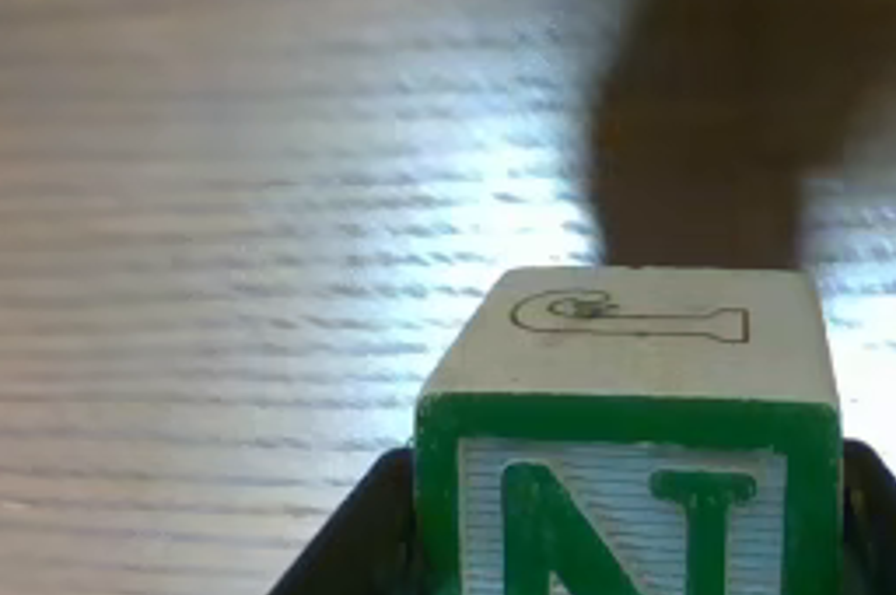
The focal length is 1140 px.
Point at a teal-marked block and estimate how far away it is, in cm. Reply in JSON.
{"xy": [631, 446], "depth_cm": 7.6}
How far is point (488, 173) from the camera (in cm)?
12.6
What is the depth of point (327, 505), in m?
0.14
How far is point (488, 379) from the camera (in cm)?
7.9
